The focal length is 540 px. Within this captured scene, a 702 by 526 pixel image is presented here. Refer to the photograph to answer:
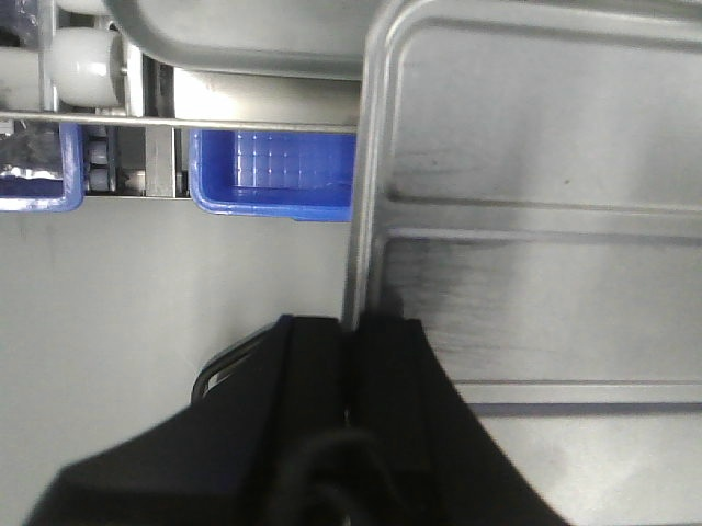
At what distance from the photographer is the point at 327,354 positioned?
4.02 inches

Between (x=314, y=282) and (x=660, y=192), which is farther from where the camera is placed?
(x=314, y=282)

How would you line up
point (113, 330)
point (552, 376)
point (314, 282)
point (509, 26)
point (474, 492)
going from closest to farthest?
point (474, 492), point (509, 26), point (552, 376), point (113, 330), point (314, 282)

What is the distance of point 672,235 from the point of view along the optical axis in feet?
0.473

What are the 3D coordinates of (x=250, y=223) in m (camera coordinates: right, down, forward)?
(-0.164, -0.030, 1.000)

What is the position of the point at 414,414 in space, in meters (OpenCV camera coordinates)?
(0.011, 0.027, 0.082)

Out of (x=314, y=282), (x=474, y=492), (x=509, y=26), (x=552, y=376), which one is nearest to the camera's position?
(x=474, y=492)

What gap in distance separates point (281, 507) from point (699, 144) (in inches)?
5.25

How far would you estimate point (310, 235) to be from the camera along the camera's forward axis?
41.59 inches

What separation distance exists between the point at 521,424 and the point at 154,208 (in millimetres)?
908

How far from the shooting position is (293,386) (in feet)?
0.305

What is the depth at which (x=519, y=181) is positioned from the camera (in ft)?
0.435

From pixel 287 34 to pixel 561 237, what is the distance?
0.112 metres

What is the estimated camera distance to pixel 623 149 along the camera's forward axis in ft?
0.443

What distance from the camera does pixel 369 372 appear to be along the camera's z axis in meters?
0.095

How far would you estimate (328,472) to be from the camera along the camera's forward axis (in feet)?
0.240

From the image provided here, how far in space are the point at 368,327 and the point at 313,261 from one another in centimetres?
96.5

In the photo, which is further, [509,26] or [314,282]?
[314,282]

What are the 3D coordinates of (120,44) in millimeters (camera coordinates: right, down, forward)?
(-88, -78, 217)

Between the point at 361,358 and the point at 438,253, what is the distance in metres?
0.043

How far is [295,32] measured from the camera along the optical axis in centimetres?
18.5

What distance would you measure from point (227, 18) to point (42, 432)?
98.5cm

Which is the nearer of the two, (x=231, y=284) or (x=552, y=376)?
(x=552, y=376)
